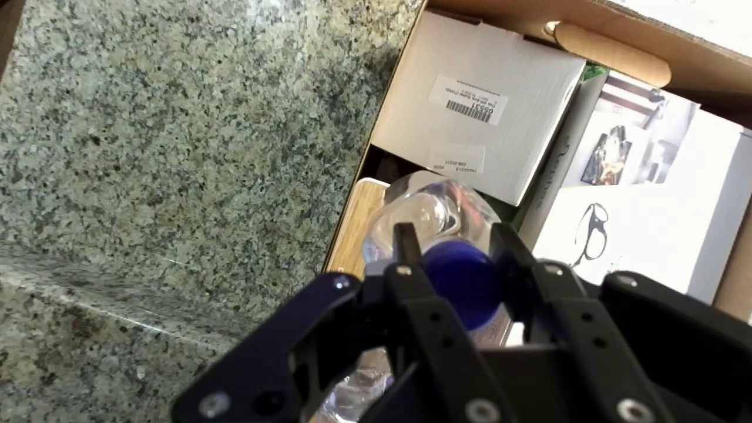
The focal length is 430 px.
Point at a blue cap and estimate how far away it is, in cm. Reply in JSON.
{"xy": [458, 266], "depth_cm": 14.6}
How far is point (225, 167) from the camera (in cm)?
55.2
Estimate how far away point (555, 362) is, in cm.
9.3
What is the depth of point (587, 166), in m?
0.351
